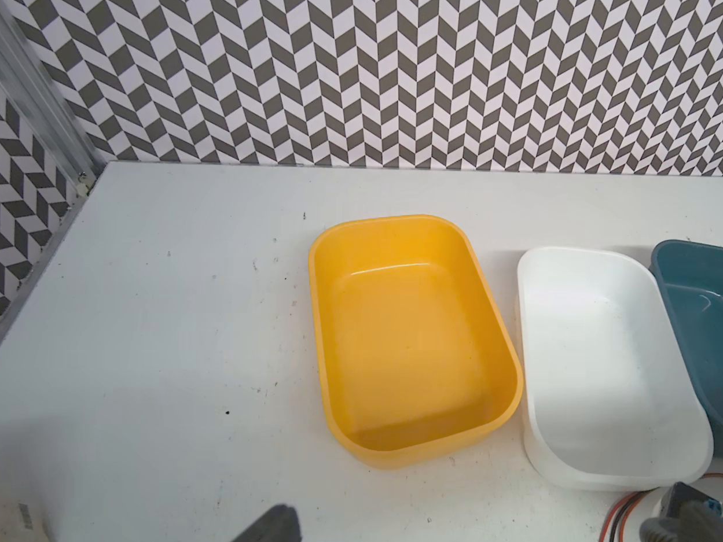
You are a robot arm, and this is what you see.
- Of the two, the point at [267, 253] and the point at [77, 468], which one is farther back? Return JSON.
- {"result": "point at [267, 253]"}
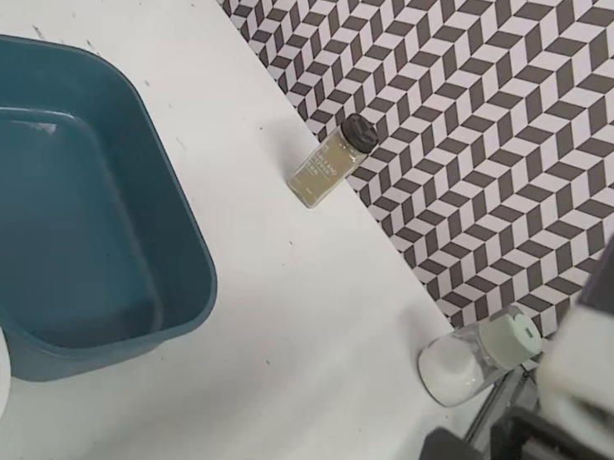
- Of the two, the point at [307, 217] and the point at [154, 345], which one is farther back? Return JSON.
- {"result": "point at [307, 217]"}
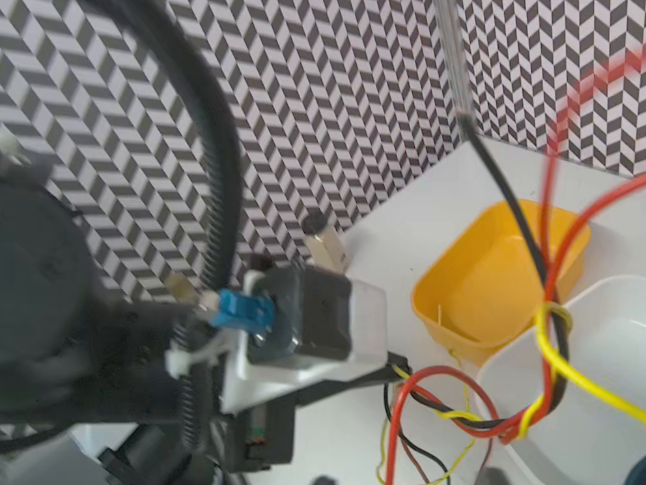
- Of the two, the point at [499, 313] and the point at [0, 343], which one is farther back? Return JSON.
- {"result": "point at [499, 313]"}
